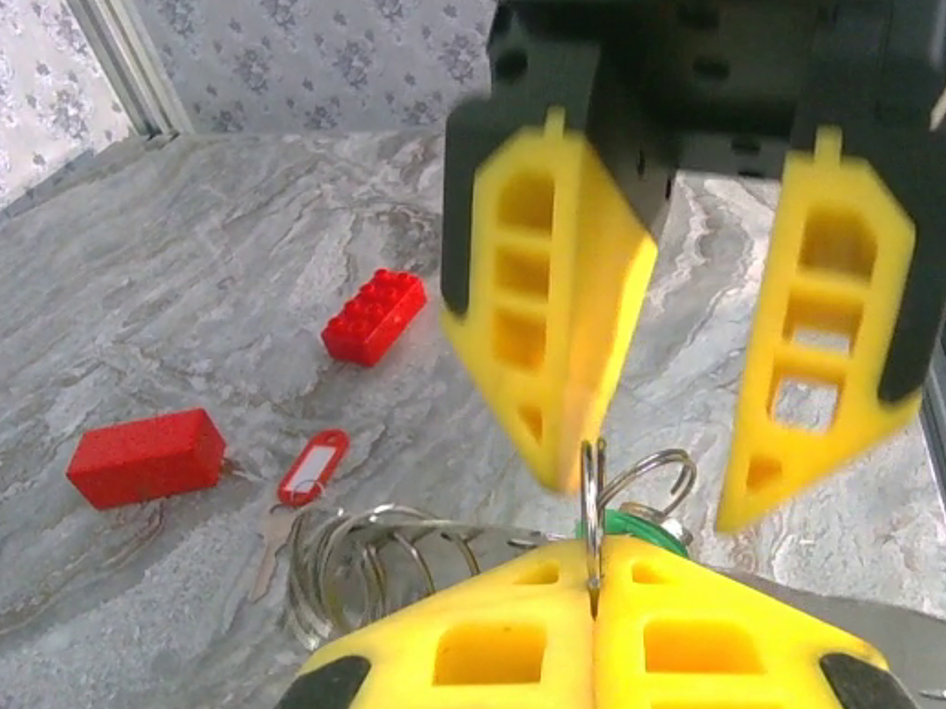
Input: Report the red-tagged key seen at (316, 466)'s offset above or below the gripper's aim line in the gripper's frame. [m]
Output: Down: 0.154 metres.
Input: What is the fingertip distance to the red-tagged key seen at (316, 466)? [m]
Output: 0.303 metres.
